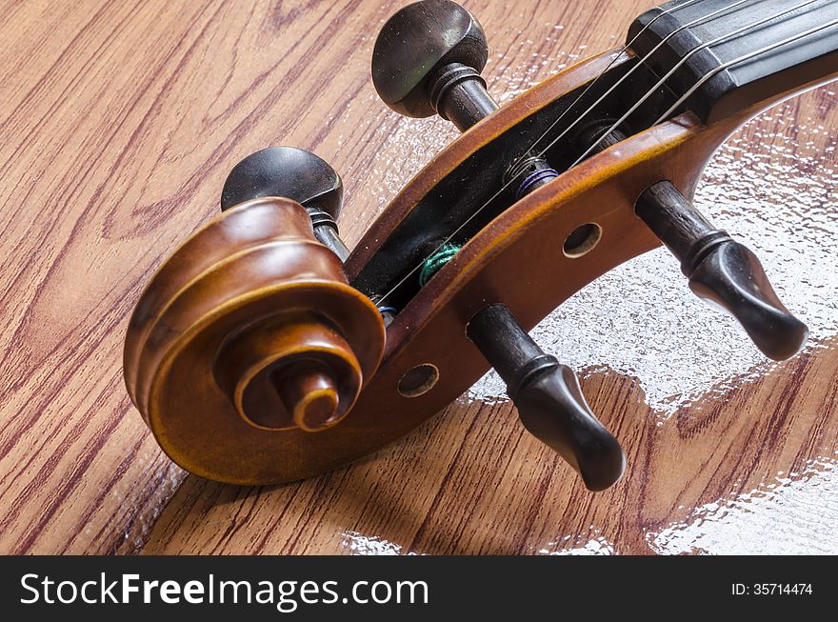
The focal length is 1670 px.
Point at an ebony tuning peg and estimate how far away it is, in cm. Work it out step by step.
Pixel: (714, 261)
Endpoints: (588, 128), (796, 352)
Span in pixels = √((796 - 588)² + (352 - 128)²) = 306 px
True span ≈ 5.2 cm
Depth = focal length · true span / span in pixels = 1670 · 5.2 / 306 = 28.4 cm
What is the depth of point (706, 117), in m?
0.298
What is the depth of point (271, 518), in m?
0.311
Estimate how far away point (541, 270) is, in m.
0.307
